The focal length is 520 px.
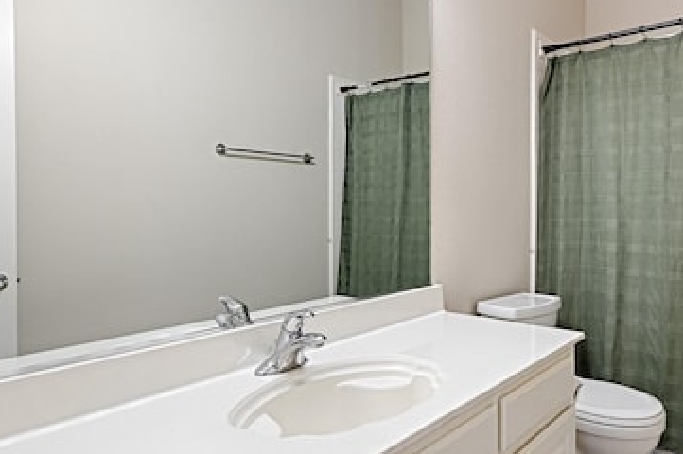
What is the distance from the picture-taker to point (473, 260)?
1948 millimetres

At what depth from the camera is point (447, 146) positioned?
179 centimetres

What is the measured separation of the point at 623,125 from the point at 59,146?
6.61ft

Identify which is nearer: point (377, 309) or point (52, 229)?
point (52, 229)

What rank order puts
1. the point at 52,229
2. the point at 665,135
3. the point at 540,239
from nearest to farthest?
the point at 52,229
the point at 665,135
the point at 540,239

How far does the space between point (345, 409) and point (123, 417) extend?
1.49 feet

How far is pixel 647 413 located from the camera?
1.59 metres

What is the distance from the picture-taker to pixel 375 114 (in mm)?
1570

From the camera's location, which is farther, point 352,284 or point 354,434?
point 352,284

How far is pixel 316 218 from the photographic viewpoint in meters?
1.45

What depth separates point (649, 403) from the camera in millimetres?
1658

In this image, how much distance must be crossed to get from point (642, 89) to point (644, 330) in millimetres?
1016

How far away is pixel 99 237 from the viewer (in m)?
1.07

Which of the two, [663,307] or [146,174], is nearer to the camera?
[146,174]

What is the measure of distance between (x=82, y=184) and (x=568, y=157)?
1919 millimetres

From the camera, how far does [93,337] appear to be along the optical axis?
3.43ft

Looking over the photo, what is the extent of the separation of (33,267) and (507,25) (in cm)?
188

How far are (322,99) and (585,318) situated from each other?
1557 mm

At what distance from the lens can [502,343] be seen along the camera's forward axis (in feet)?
4.33

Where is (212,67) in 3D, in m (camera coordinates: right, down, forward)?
(-0.27, -0.36, 1.21)

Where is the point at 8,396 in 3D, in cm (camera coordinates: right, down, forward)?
(-50, 26, 92)

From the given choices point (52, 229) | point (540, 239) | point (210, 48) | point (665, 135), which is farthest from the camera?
point (540, 239)

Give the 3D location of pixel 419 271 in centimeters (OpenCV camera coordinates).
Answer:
(27, 15, 170)
